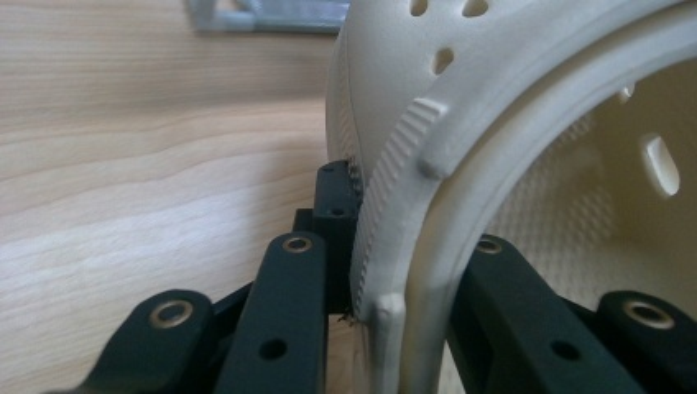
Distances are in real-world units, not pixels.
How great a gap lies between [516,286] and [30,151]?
0.640 feet

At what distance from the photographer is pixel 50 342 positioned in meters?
0.134

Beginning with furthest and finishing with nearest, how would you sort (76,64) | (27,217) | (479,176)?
(76,64) > (27,217) > (479,176)

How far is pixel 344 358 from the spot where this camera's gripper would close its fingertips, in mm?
85

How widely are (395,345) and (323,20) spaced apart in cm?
24.2

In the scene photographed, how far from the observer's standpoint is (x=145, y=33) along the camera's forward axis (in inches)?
7.79

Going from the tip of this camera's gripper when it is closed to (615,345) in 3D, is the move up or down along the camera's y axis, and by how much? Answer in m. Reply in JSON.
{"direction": "down", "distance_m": 0.017}

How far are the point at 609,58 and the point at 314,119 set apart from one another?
6.98 inches

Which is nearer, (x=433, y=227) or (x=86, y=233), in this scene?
(x=433, y=227)

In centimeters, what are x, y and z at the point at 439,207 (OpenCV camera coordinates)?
(1.7, 0.2, 6.7)

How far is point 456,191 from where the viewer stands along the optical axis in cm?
6.5

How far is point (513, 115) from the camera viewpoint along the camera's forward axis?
6.2 centimetres

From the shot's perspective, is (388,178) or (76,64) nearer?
(388,178)

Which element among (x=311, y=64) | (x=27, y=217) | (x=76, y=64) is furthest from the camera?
(x=311, y=64)

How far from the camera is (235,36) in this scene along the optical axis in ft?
0.727

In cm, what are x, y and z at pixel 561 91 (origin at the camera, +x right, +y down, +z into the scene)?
(3.6, -1.8, 6.0)

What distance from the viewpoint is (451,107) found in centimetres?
6.1

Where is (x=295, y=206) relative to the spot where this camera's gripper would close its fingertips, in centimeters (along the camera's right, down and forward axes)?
(-3.9, -0.3, 8.1)

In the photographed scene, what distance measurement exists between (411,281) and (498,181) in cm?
2.5

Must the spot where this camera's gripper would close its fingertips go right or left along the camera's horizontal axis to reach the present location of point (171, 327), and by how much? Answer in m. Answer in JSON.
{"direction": "left", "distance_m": 0.038}

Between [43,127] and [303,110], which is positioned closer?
[43,127]

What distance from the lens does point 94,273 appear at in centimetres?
14.7

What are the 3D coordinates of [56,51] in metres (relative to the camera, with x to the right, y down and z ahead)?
(-0.144, -0.072, 0.175)

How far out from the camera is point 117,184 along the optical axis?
163 millimetres

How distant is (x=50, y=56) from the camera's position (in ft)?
0.566

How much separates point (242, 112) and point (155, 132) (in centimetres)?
4.7
